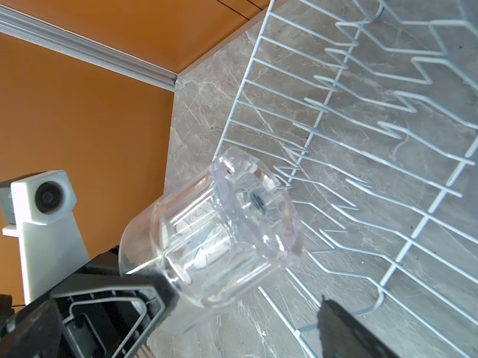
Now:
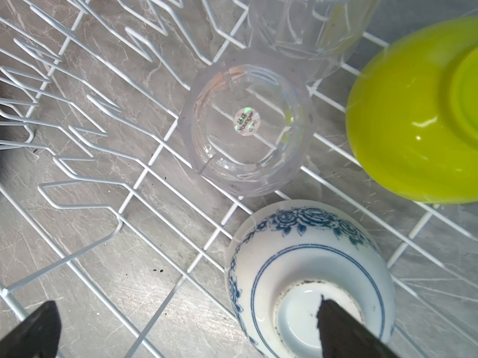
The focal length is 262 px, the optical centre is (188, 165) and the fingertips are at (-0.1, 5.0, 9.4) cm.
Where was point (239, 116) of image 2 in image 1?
out of view
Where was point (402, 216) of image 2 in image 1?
out of view
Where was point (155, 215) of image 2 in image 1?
[430, 294]
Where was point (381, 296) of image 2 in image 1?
out of view
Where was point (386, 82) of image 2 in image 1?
out of view
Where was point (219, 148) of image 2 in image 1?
out of view
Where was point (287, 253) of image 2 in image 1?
out of view
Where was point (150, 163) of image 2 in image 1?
[413, 236]
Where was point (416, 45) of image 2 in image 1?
out of view
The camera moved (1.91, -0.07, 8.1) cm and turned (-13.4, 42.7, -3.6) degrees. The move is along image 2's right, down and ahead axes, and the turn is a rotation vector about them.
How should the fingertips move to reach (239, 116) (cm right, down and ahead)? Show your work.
In image 1: out of view, so can't triangulate
Depth by eye ≈ 13.2 cm
Right of the camera ≈ 2.6 cm
Down from the camera ≈ -2.3 cm
From the fingertips = (right, down, depth) − fingertips = (2.6, -2.3, 13.2) − (-0.1, 5.0, 9.4) = (2.7, -7.3, 3.8) cm
Between the fingers? no
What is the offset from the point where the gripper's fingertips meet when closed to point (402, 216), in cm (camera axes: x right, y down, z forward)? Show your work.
In image 1: out of view, so can't triangulate
Depth by eye ≈ 20.7 cm
Right of the camera ≈ 17.0 cm
Down from the camera ≈ 3.8 cm
From the fingertips = (right, down, depth) − fingertips = (17.0, 3.8, 20.7) − (-0.1, 5.0, 9.4) = (17.1, -1.2, 11.3) cm
Between the fingers? no
